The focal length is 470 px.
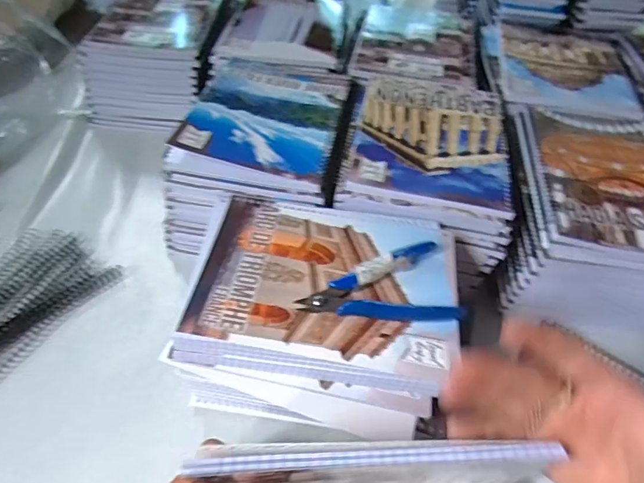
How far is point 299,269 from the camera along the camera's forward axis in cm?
37.0

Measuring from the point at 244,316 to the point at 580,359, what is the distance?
20.7 cm

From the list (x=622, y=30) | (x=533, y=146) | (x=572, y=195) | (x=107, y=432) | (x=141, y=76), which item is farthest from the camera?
(x=622, y=30)

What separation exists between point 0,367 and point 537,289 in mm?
488

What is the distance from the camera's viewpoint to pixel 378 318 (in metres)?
0.34

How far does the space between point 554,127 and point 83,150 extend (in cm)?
55.9

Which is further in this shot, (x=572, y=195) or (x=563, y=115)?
(x=563, y=115)

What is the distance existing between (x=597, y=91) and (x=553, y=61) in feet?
0.24

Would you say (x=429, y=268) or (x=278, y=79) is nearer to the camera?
(x=429, y=268)

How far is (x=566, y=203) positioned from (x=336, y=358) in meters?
0.25

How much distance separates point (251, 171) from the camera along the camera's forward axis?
0.42 m

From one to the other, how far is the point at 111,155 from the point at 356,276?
40.2 cm

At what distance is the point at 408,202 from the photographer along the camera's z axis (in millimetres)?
424

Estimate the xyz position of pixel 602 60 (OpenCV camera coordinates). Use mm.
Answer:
(341, -222, 603)

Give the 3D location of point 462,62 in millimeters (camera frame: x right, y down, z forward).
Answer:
(170, -219, 589)

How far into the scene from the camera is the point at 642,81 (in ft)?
1.94

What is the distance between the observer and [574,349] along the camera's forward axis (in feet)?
0.78

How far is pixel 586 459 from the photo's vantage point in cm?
26.1

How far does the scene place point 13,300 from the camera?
17.26 inches

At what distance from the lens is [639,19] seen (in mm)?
665

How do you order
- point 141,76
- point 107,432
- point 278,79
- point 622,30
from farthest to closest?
point 622,30
point 141,76
point 278,79
point 107,432

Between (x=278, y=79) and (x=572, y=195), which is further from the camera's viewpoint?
(x=278, y=79)

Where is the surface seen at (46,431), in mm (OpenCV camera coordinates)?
(-227, 156, 371)
